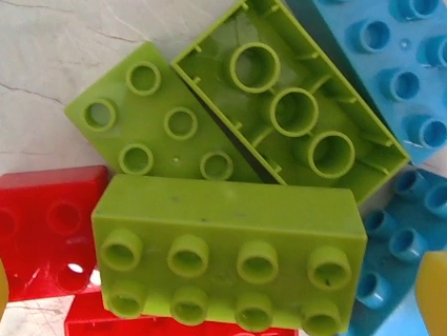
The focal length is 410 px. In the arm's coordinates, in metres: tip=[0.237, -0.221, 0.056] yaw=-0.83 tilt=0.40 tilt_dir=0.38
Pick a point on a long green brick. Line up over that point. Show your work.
Long green brick: at (229, 254)
Where the gripper would land: (210, 271)
Offset right in the image ≈ 0.005 m
Offset up in the image ≈ 0.004 m
Image right, in the arm's axes = (cos(yaw), sin(yaw)) = (cos(-0.83), sin(-0.83)) = (0.675, -0.738)
Image up, in the arm's axes = (-sin(yaw), cos(yaw)) = (0.738, 0.675)
Move = offset right * image right + offset up * image up = 0.005 * (0.675, -0.738) + 0.004 * (0.738, 0.675) = (0.006, -0.001) m
Target = tip + move = (0.237, -0.221) + (0.006, -0.001) = (0.243, -0.222) m
Length of the move = sqrt(0.006^2 + (-0.001)^2) = 0.006 m
Lined up to begin with (within 0.02 m)? 0.006 < 0.02, so yes
